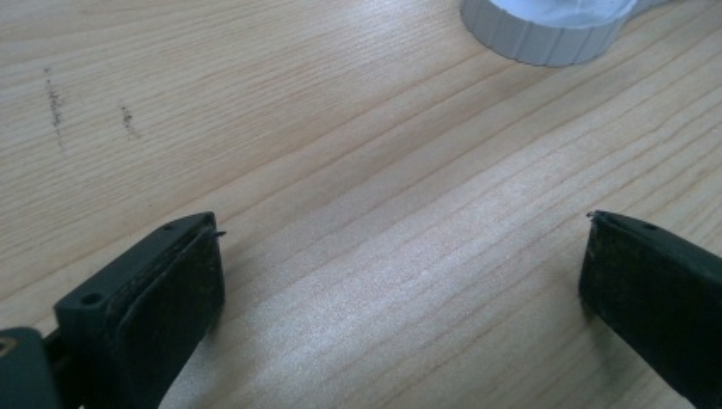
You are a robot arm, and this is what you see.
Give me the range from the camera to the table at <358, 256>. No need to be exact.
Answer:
Roughly 101 mm
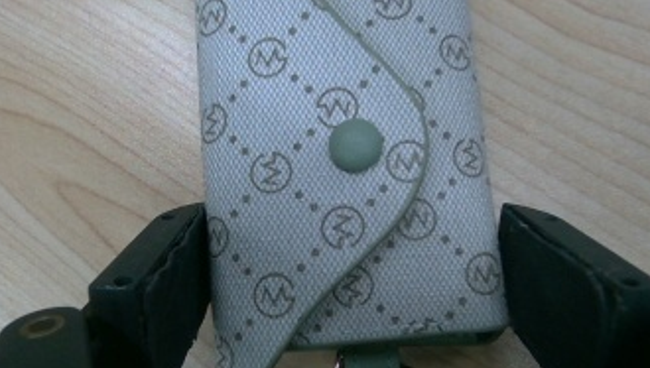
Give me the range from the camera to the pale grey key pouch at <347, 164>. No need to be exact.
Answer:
Roughly 74 mm
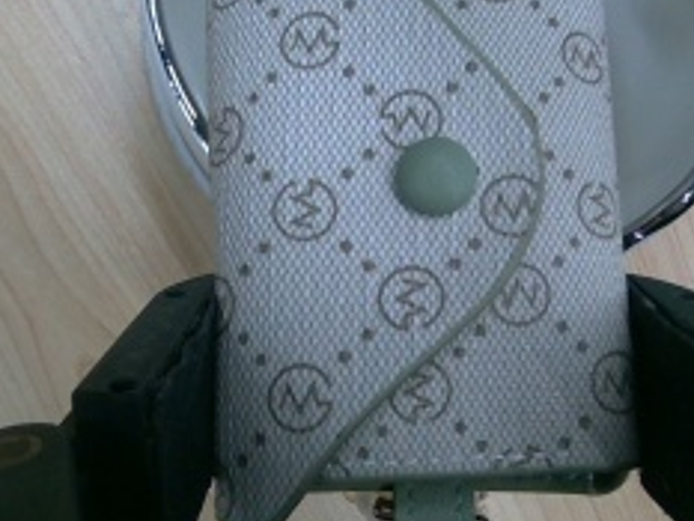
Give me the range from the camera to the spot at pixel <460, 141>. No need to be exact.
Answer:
Roughly 86 mm
